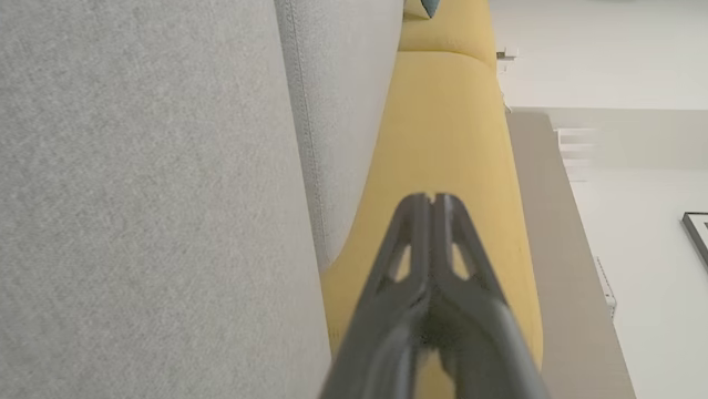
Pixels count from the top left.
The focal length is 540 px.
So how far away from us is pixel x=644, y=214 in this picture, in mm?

1866 millimeters

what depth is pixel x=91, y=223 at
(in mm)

205 millimeters

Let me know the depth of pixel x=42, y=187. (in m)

0.183 meters

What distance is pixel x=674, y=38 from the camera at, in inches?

99.6 inches

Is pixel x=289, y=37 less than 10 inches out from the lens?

no

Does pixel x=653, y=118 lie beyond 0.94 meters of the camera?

yes

